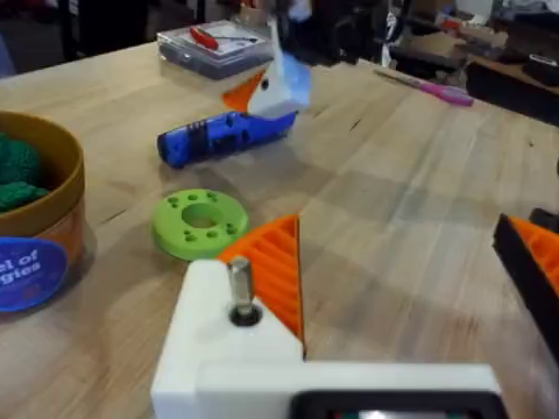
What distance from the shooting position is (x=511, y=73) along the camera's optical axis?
1.76 meters

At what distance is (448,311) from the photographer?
0.38 m

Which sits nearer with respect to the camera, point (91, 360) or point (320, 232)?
point (91, 360)

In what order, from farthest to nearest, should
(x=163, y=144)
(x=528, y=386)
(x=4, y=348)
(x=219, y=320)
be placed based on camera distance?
(x=163, y=144), (x=528, y=386), (x=4, y=348), (x=219, y=320)

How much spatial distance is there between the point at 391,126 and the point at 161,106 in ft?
1.19

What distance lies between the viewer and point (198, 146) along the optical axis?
0.50 meters

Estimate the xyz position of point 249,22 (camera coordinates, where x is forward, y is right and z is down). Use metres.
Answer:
(0.941, -0.064, -0.411)

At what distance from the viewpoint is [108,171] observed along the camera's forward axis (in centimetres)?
46.5

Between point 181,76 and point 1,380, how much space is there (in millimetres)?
540

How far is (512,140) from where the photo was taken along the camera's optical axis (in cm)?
74.0

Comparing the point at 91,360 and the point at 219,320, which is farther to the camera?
the point at 91,360

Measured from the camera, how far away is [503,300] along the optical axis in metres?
0.41

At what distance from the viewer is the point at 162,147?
1.576 feet

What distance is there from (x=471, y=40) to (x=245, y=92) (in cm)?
182.0

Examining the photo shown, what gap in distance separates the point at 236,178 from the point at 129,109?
0.20 metres

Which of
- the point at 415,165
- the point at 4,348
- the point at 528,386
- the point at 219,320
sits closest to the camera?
the point at 219,320

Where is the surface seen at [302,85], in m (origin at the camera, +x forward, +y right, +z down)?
(0.391, 0.021, -0.114)

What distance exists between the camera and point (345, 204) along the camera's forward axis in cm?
49.3

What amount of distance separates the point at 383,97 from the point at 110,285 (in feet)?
2.04

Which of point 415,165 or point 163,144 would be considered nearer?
point 163,144

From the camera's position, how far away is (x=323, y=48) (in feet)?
1.21

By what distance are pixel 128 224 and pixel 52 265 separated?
11.2 centimetres

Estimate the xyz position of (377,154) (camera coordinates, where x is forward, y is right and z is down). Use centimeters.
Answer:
(60.8, 14.3, -8.0)
